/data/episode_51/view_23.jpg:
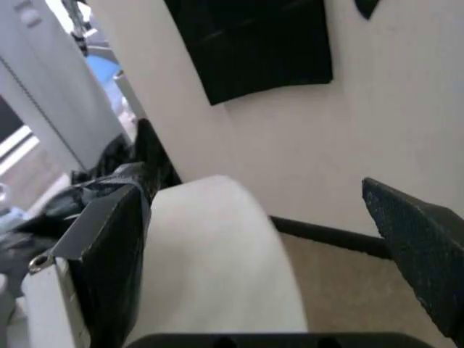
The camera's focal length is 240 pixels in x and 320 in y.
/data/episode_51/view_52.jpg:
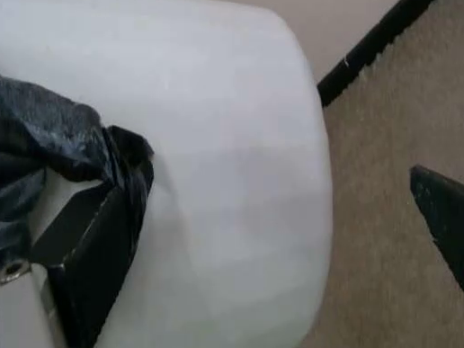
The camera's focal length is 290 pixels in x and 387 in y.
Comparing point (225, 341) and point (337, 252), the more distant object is point (337, 252).
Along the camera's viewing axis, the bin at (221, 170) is 138 mm out.
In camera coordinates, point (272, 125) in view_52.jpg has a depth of 149 mm.
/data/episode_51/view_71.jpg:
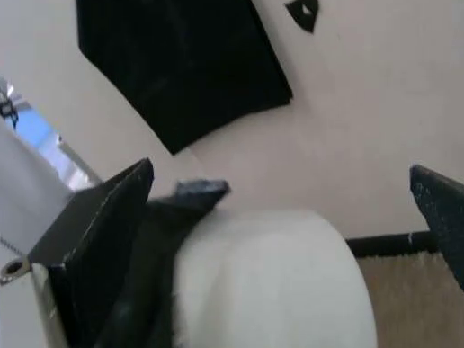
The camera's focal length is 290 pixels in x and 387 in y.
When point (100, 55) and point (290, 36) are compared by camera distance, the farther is point (100, 55).
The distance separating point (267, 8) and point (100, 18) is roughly 280 mm.
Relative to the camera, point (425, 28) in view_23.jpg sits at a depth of 344 mm.
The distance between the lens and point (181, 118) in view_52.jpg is 133 mm.
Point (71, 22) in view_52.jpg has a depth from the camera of 124 mm.
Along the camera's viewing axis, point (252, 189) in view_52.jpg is 143 mm out.
